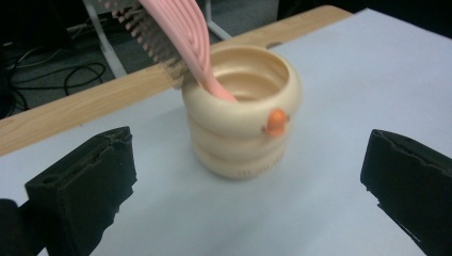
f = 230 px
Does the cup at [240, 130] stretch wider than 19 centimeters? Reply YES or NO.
NO
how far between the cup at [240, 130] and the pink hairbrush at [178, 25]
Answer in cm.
around 8.6 centimeters
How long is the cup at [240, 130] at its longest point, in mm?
around 125 millimeters
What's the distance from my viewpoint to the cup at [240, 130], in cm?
around 17.4 centimeters
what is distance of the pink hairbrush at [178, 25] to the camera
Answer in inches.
around 6.3 inches
